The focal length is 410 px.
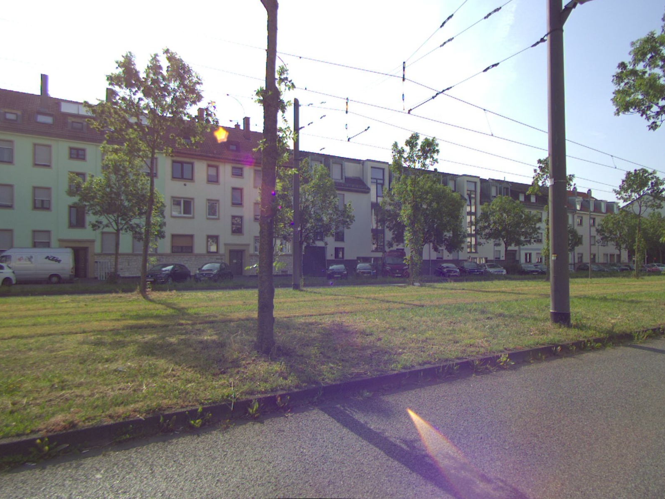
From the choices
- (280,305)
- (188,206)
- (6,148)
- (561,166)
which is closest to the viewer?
(561,166)

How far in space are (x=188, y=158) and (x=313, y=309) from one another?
98.7 ft

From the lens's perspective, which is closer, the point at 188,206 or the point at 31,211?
the point at 31,211

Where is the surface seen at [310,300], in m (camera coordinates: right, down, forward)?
(-0.67, 1.44, 12.10)

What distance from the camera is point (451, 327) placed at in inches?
291

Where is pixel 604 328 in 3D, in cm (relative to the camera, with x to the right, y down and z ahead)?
(491, 138, 765)

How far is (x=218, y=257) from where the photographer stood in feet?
122

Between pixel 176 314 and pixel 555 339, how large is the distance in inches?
290

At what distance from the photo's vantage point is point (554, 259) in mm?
8278

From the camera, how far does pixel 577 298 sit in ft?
42.8

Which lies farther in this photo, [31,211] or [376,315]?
[31,211]

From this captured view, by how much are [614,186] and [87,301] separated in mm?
40571

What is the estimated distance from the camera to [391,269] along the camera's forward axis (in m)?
33.9

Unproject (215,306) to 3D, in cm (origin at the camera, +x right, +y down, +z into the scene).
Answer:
(-302, 141, 1035)

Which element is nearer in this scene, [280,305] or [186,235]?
[280,305]

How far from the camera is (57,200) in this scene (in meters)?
30.1

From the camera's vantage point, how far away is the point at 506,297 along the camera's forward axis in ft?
43.4

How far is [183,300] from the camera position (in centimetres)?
1186

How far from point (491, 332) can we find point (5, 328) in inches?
335

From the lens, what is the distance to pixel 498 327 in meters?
7.36

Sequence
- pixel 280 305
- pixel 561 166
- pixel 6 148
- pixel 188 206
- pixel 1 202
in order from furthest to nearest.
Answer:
1. pixel 188 206
2. pixel 6 148
3. pixel 1 202
4. pixel 280 305
5. pixel 561 166

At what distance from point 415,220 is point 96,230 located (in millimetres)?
25091

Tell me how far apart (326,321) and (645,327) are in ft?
20.2
